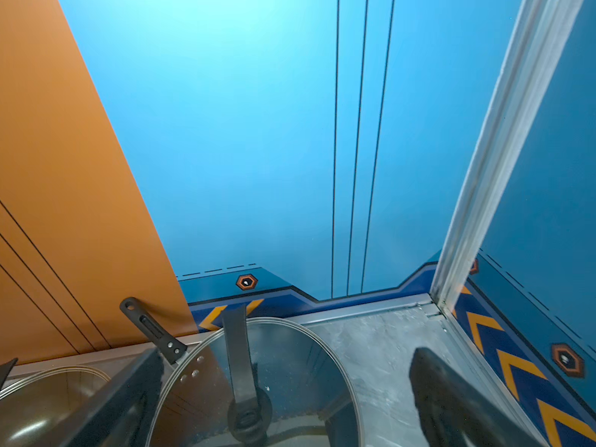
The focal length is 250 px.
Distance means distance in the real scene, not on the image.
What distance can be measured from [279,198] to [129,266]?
0.312 meters

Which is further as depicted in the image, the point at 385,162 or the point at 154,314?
the point at 154,314

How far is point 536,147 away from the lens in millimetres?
399

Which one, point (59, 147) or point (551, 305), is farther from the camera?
point (551, 305)

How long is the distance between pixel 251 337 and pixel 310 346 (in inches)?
4.55

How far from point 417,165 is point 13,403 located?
0.787m

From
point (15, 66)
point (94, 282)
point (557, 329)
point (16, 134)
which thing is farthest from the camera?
point (94, 282)

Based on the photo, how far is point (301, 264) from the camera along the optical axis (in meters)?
0.545

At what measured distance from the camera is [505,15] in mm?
362

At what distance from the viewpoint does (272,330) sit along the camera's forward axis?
19.49 inches

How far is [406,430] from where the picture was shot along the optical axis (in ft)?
1.417

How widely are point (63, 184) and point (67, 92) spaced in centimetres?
13.4

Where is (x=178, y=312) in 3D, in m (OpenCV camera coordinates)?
(-0.268, 0.185, 0.558)

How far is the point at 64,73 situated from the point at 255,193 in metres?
0.291

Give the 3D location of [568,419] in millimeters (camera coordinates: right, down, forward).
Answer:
(412, 278, 415)

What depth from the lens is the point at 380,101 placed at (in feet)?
1.295

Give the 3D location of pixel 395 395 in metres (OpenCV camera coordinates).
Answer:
(0.173, 0.286, 0.471)

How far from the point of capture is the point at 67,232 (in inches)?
16.25

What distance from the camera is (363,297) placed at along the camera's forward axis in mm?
634

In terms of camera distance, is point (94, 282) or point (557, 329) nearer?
point (557, 329)

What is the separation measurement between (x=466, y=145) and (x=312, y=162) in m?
0.278

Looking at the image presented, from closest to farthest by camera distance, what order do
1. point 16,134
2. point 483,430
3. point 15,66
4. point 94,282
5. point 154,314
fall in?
point 483,430, point 15,66, point 16,134, point 94,282, point 154,314

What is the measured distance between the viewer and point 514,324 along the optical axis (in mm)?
484
